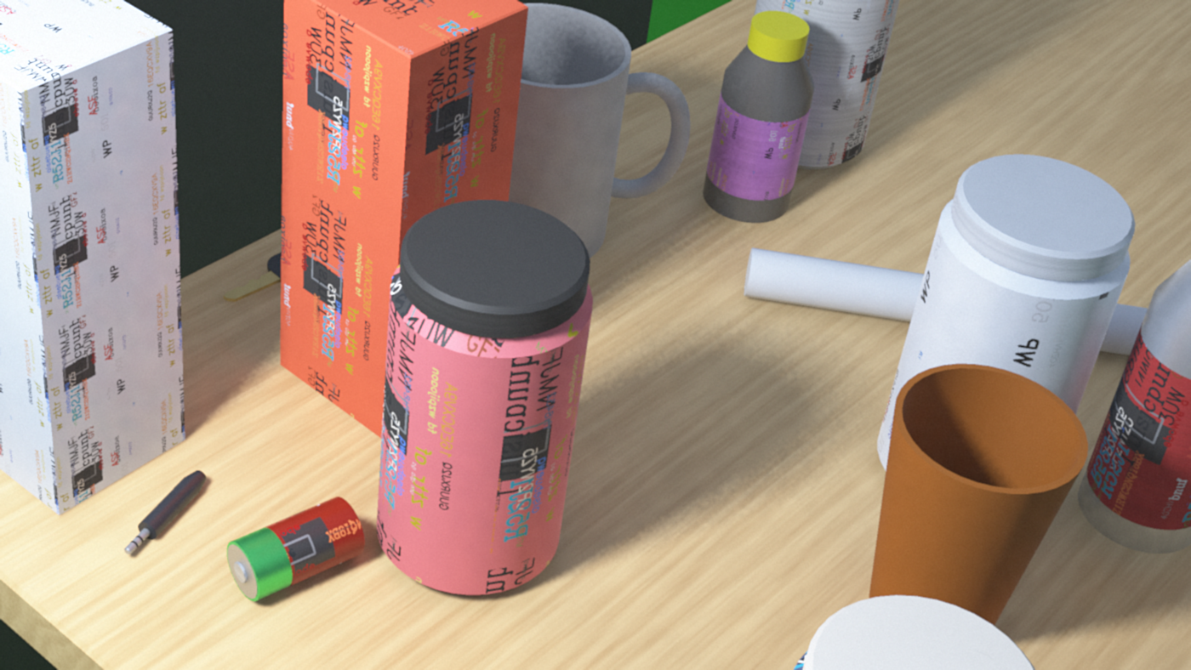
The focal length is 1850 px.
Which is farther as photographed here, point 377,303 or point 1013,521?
point 377,303

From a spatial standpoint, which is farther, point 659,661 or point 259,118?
point 259,118

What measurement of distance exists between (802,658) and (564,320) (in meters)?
0.152

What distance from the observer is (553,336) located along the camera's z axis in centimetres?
68.8

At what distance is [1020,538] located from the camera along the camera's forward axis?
0.719 metres

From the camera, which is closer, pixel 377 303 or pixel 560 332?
pixel 560 332

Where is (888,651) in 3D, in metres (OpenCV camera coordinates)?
(0.098, 0.106, 0.619)

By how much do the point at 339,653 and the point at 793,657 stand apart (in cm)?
18.4

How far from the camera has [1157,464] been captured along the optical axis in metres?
0.802

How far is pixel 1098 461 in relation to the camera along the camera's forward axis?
0.831 m

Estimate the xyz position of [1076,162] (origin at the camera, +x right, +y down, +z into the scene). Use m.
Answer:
(0.282, -0.101, 1.087)

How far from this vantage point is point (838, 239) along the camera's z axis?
99.7 centimetres

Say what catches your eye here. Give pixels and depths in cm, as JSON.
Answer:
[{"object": "box", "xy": [381, 164], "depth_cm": 74.7}, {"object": "battery", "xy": [295, 548], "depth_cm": 74.2}]

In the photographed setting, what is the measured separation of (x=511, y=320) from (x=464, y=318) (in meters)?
0.017

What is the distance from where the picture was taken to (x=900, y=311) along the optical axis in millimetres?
932

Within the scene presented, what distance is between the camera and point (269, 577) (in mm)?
736

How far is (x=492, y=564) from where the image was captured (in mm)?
748

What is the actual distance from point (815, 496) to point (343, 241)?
240 millimetres
